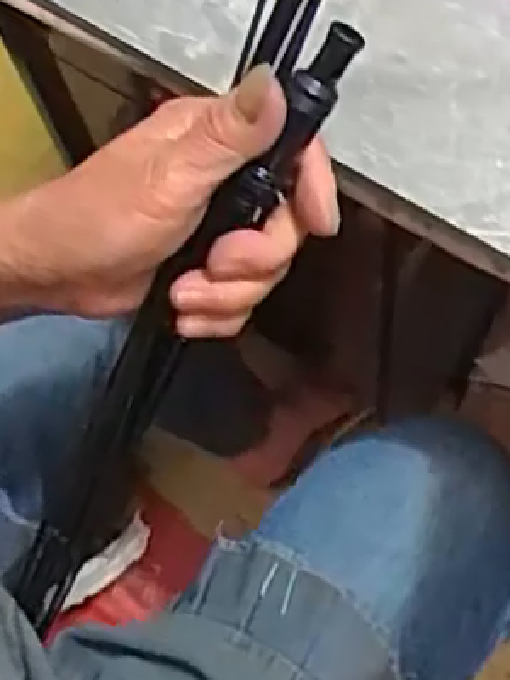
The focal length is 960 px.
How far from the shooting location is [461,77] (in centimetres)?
42.9

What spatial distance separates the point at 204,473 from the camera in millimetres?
1115

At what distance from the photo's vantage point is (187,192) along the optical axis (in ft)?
1.114

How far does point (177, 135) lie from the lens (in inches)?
13.83

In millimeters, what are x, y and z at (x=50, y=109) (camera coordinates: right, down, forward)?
(-156, -178, 745)

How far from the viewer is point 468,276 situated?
0.894m

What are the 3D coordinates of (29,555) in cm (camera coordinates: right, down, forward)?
(-13.3, 12.8, 60.2)

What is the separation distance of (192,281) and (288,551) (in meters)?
0.200

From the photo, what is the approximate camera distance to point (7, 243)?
36.1 cm

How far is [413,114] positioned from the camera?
42.4 centimetres

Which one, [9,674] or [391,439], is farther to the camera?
[391,439]

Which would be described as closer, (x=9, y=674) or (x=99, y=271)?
(x=99, y=271)

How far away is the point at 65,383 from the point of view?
648mm

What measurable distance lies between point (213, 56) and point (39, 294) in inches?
6.04

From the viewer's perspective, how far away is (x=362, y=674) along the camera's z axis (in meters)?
0.466

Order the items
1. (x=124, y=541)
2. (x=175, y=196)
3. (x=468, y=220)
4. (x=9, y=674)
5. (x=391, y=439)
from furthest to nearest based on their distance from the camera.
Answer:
(x=124, y=541) → (x=391, y=439) → (x=9, y=674) → (x=468, y=220) → (x=175, y=196)

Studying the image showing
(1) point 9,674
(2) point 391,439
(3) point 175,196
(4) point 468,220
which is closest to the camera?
(3) point 175,196

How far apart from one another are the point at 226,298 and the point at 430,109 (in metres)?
0.139

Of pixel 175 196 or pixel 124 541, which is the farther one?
pixel 124 541

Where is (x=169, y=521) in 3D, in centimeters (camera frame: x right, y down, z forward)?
(-9.5, 20.4, 111.8)

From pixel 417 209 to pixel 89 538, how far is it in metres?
0.787

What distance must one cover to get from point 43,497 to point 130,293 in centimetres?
26.4

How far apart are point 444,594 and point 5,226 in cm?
29.2
